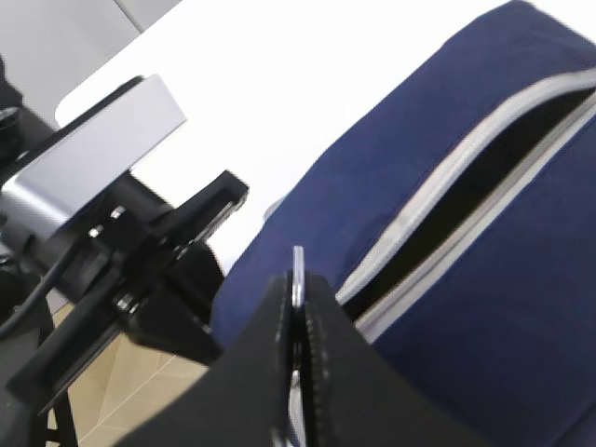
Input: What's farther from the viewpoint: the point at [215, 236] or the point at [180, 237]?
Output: point at [215, 236]
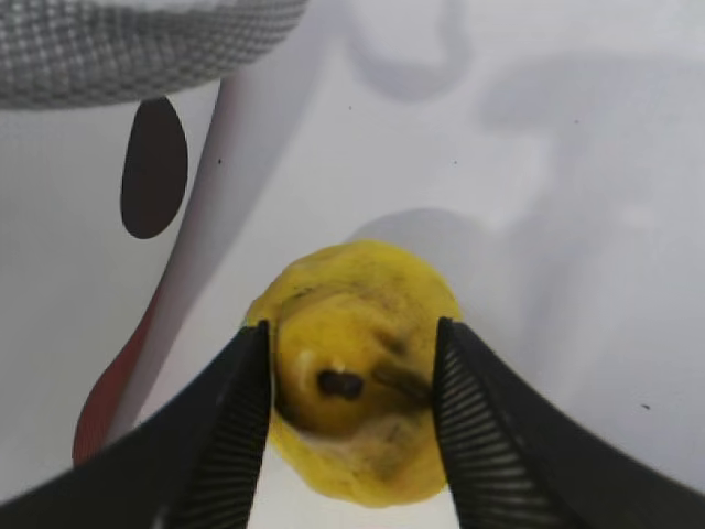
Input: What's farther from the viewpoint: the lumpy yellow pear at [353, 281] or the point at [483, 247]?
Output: point at [483, 247]
